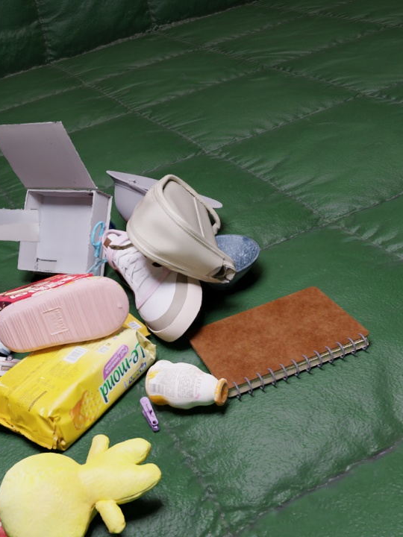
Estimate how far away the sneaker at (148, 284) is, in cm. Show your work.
Edges: (102, 240), (201, 307)
Actual size parallel to the image plane ≈ 19.5 cm
Size in pixels = sqrt((201 - 102)^2 + (307 - 240)^2) = 120 px
Focal length ≈ 680 px
Depth = focal length * actual size / size in pixels = 680 * 19.5 / 120 = 110.5 cm
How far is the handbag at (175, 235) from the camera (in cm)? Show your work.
Edges: (145, 195), (230, 280)
Actual size parallel to the image plane ≈ 19.6 cm
Size in pixels = sqrt((230 - 145)^2 + (280 - 195)^2) = 120 px
Depth = focal length * actual size / size in pixels = 680 * 19.6 / 120 = 111.1 cm
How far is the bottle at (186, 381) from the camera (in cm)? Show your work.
Edges: (145, 380), (228, 393)
Actual size parallel to the image plane ≈ 11.3 cm
Size in pixels = sqrt((228 - 145)^2 + (393 - 380)^2) = 84 px
Depth = focal length * actual size / size in pixels = 680 * 11.3 / 84 = 91.5 cm
